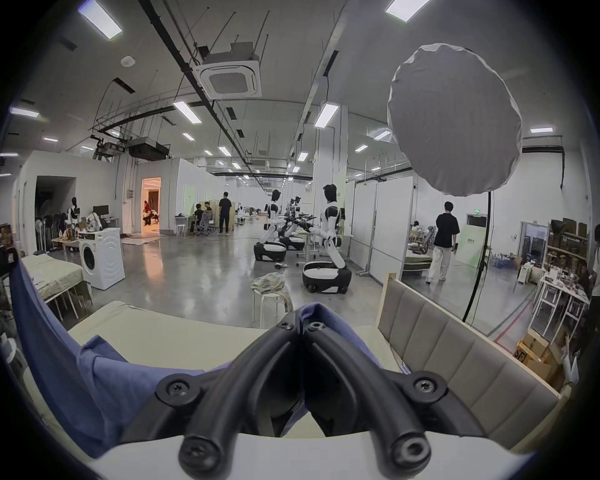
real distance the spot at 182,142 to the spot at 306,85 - 650.5 cm
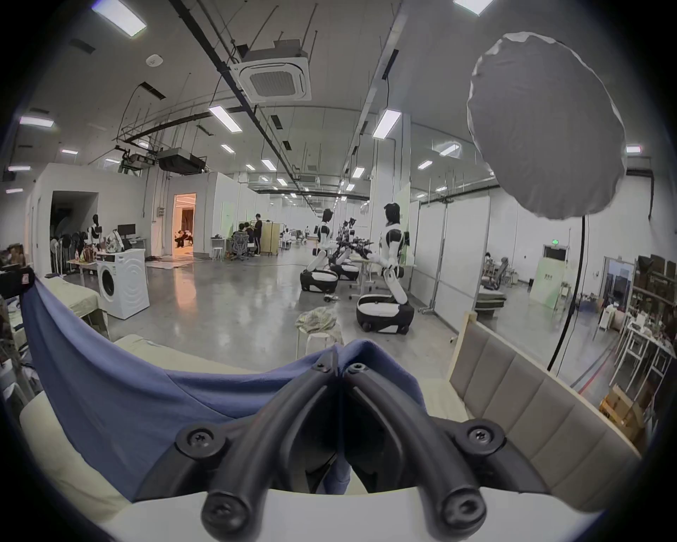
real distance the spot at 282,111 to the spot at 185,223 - 547.9 cm
